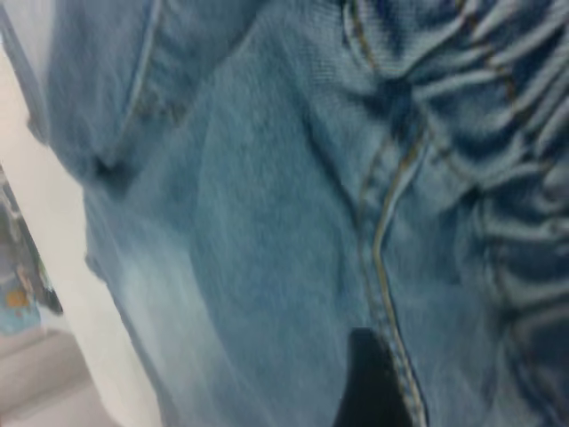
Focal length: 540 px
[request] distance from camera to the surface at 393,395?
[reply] It's roughly 9.4 cm from the lens.
